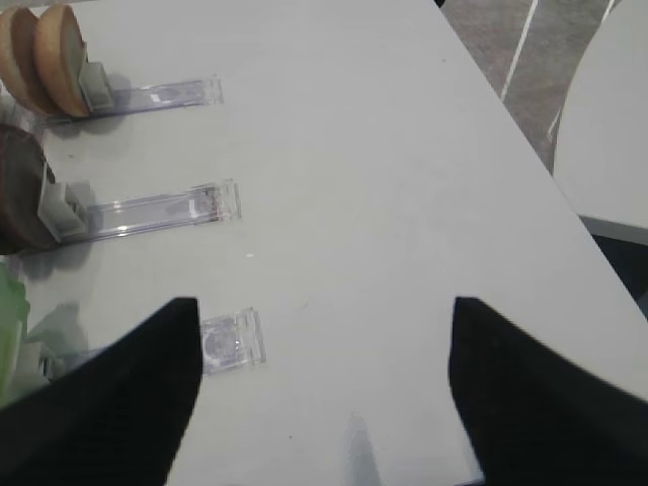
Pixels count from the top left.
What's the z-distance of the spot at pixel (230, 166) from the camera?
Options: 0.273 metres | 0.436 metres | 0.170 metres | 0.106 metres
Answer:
0.436 metres
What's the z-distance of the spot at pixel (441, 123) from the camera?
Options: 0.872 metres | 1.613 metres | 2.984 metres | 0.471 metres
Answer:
0.471 metres
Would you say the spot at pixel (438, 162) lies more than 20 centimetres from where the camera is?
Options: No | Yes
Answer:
Yes
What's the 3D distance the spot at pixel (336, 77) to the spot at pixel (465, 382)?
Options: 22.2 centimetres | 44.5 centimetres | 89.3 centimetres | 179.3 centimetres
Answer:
44.5 centimetres
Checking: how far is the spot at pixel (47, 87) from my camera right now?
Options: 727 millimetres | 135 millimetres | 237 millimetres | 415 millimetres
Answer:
415 millimetres
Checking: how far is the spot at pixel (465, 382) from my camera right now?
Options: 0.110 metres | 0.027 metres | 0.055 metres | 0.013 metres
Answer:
0.110 metres
